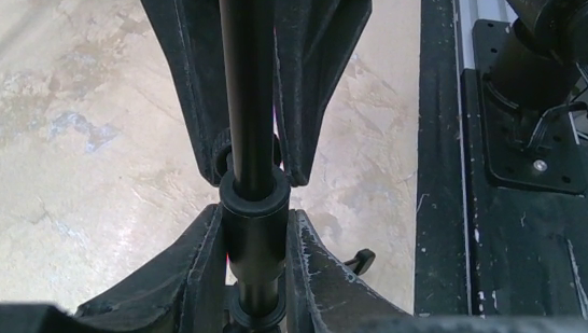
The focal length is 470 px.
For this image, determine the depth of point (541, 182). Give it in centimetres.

34.4 cm.

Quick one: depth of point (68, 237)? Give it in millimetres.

307 mm.

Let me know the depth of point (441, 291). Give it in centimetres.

30.2 cm.

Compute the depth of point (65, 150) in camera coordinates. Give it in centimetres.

35.0 cm.

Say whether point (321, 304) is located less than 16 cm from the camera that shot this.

Yes.

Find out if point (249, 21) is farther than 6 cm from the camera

Yes.

